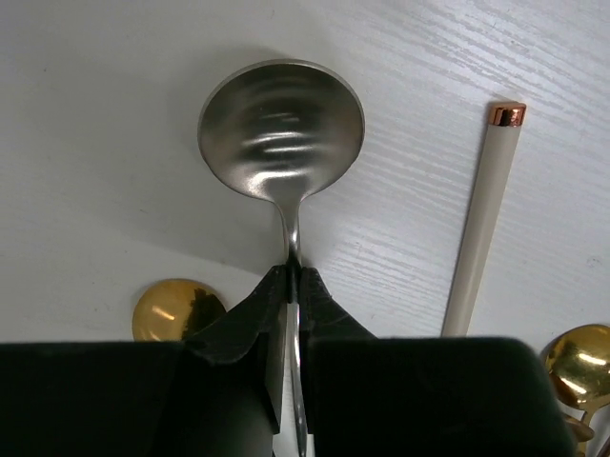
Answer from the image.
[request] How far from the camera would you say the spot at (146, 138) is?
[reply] 12.0 cm.
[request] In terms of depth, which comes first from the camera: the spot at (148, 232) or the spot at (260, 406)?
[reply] The spot at (260, 406).
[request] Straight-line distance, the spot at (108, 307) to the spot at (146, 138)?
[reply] 7.6 cm.
